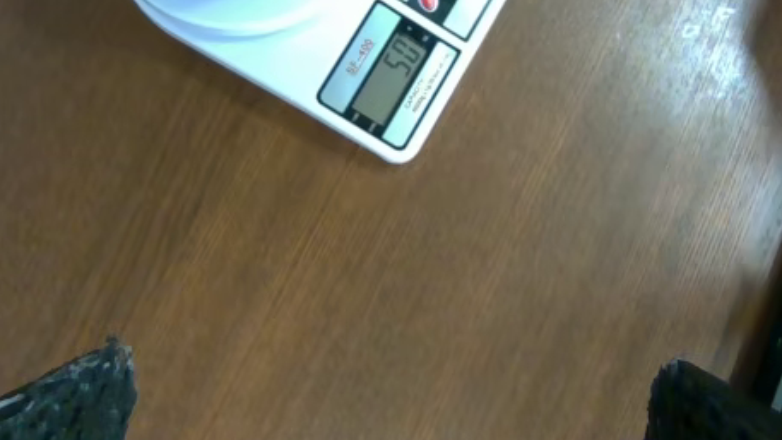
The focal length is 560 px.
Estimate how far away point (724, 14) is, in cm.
34.2
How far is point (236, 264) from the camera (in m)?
0.30
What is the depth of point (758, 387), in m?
0.30
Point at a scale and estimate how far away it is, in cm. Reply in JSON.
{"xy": [344, 14], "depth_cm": 30.5}
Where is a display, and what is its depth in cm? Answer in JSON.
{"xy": [394, 71], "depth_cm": 30.7}
